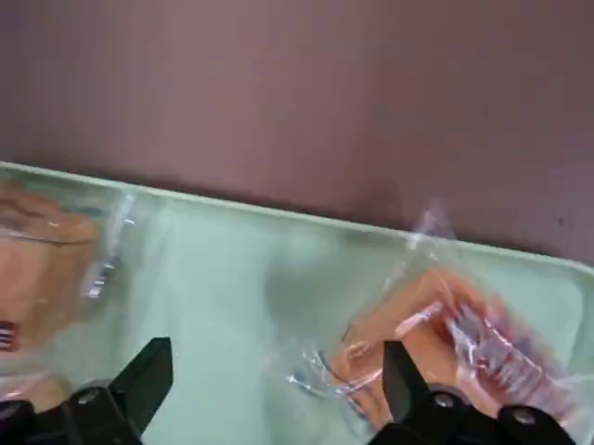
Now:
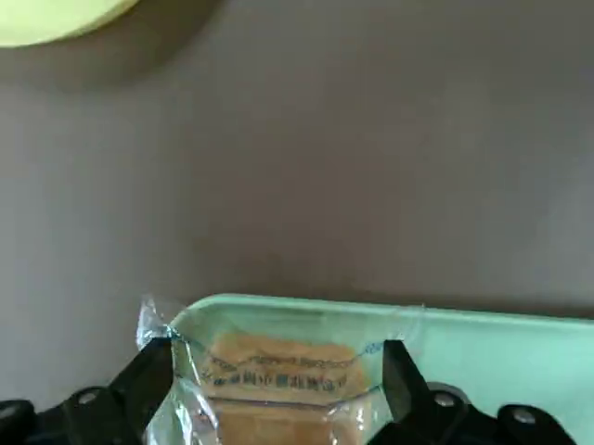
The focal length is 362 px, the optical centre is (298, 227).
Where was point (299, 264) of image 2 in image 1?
[60, 144]
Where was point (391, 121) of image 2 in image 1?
[129, 25]
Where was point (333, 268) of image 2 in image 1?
[86, 149]
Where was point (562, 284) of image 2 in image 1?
[268, 178]
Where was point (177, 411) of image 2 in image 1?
out of view
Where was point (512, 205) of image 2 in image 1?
[226, 103]
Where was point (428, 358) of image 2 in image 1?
[158, 235]
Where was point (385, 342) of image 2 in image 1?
on the gripper
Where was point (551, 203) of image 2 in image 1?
[257, 104]
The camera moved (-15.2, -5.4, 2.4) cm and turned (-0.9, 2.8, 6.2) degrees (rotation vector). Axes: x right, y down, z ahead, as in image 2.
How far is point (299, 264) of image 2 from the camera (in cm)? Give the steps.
In image 1: (60, 144)
Lens distortion: small
With the camera's turn undone = (60, 144) rotated by (0.9, -2.8, -6.2) degrees = (25, 163)
Disparity in x = 25 - 299 = -274 px
Pixels from centre = 25 - 298 = -273 px
Depth = (focal length * move right - pixels from centre * move ahead) / disparity = (362 * (-15.2) - (-273) * 2.4) / (-274) = (-5502.4 - (-655.2)) / (-274) = -4847.2 / (-274) = 17.7 cm
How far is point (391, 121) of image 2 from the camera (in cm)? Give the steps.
In image 1: (129, 25)
Lens distortion: small
With the camera's turn undone = (129, 25) rotated by (0.9, -2.8, -6.2) degrees = (83, 33)
Disparity in x = 83 - 391 = -308 px
Pixels from centre = 83 - 298 = -215 px
Depth = (focal length * move right - pixels from centre * move ahead) / disparity = (362 * (-15.2) - (-215) * 2.4) / (-308) = (-5502.4 - (-516)) / (-308) = -4986.4 / (-308) = 16.2 cm
